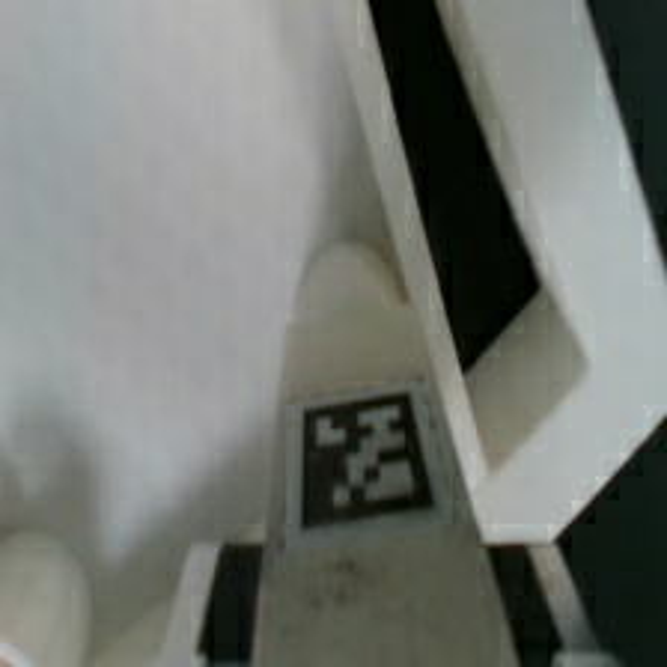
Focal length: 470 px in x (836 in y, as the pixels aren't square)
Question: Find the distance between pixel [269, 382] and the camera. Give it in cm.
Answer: 14 centimeters.

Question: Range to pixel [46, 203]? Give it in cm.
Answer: 13 centimeters.

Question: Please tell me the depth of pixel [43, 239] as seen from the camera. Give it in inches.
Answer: 5 inches.

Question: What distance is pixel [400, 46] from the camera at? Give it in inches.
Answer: 5 inches.

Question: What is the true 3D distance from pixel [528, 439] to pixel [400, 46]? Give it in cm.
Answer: 6 centimeters.

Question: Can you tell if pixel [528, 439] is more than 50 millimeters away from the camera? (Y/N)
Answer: Y.

